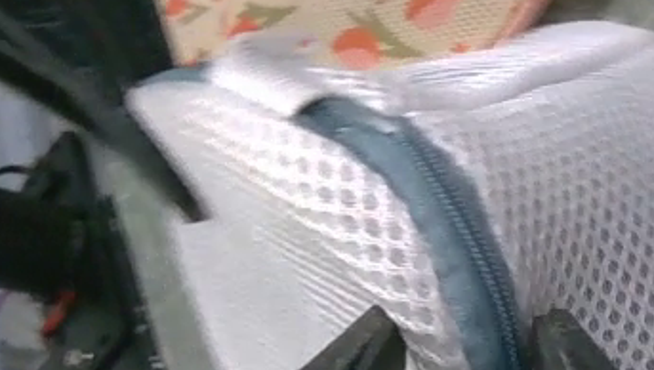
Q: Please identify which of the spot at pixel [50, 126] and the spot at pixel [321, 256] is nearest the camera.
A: The spot at pixel [321, 256].
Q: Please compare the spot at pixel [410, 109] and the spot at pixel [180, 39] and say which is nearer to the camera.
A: The spot at pixel [410, 109].
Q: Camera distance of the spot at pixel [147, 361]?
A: 503 mm.
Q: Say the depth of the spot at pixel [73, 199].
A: 605 mm.
